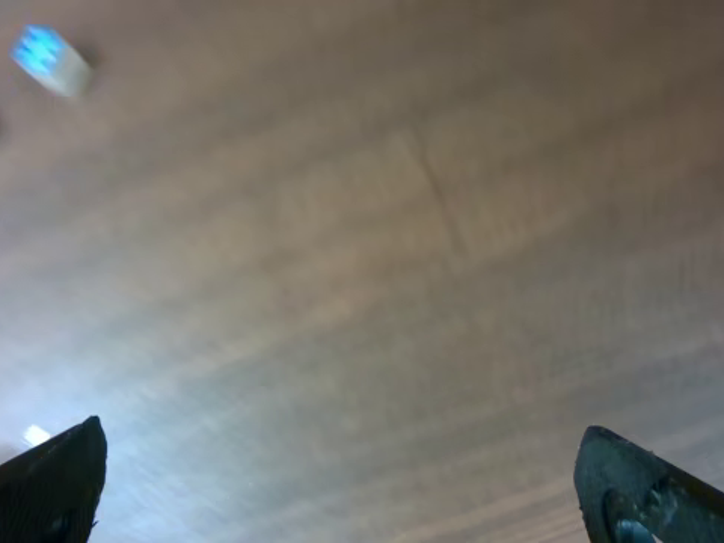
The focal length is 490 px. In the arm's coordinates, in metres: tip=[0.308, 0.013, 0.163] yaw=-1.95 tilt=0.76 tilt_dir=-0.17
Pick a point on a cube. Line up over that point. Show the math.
Cube: at (46, 55)
Going straight down, the gripper lands at: (404, 435)
Offset right in the image ≈ -0.259 m
Offset up in the image ≈ 0.269 m
Image right, in the arm's axes = (cos(yaw), sin(yaw)) = (cos(-1.95), sin(-1.95)) = (-0.370, -0.929)
Image up, in the arm's axes = (-sin(yaw), cos(yaw)) = (0.929, -0.370)
Move = offset right × image right + offset up × image up = -0.259 × (-0.370, -0.929) + 0.269 × (0.929, -0.370) = (0.346, 0.141) m
Goal = tip + move = (0.308, 0.013) + (0.346, 0.141) = (0.654, 0.154) m
Distance to move = √(0.346² + 0.141²) = 0.374 m
Lined up to begin with (within 0.02 m)? 0.374 ≥ 0.02, so no
